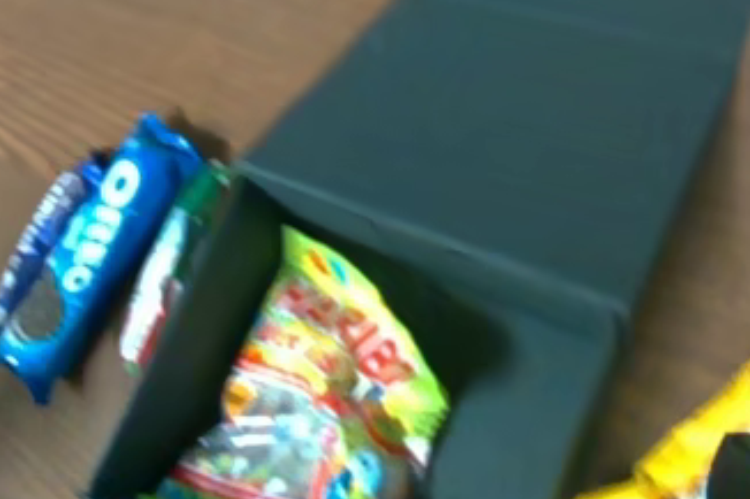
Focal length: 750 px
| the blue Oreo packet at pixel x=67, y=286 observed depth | 45.3 cm |
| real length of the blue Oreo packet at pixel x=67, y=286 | 17.6 cm |
